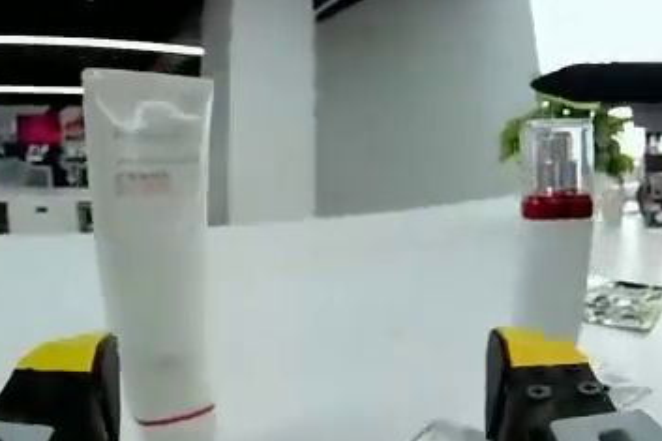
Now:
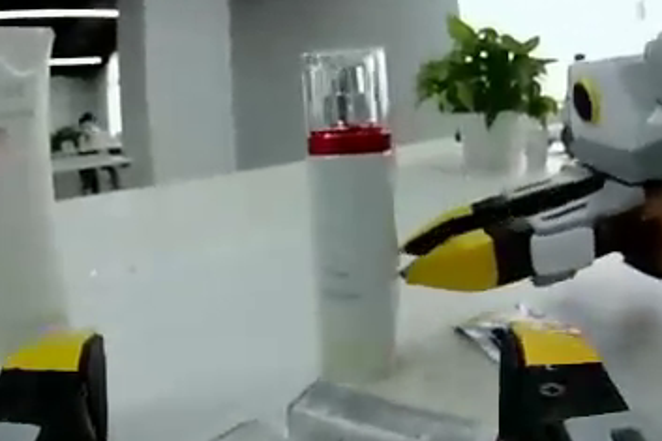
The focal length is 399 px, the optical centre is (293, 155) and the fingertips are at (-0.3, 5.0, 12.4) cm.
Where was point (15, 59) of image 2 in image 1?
[181, 104]
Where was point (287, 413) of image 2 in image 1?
out of view
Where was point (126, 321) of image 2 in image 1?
[235, 354]
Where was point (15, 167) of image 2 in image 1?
[177, 212]
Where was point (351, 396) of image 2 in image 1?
[468, 433]
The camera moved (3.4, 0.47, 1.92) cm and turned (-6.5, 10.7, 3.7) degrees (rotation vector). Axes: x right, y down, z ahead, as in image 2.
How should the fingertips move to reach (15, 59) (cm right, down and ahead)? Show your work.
Same point in image 1: (181, 104)
Lens distortion: too large to triangulate
Estimated depth ≈ 13.2 cm
Right of the camera ≈ -11.5 cm
Down from the camera ≈ -4.0 cm
From the fingertips = (right, down, depth) - fingertips = (-11.5, -4.0, 13.2) - (-0.3, 5.0, 12.4) = (-11.2, -9.0, 0.8) cm
Between the fingers? no
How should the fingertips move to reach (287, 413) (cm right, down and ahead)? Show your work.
Same point in image 1: out of view, so can't triangulate
Estimated depth ≈ 13.6 cm
Right of the camera ≈ -0.2 cm
Down from the camera ≈ 10.3 cm
From the fingertips = (right, down, depth) - fingertips = (-0.2, 10.3, 13.6) - (-0.3, 5.0, 12.4) = (0.1, 5.3, 1.2) cm
Between the fingers? no
